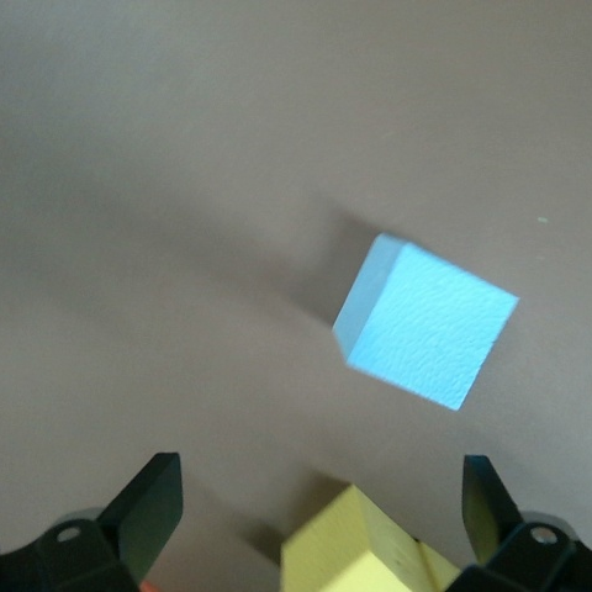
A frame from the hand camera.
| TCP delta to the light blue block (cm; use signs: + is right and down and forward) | (4.0, -4.9, 5.2) |
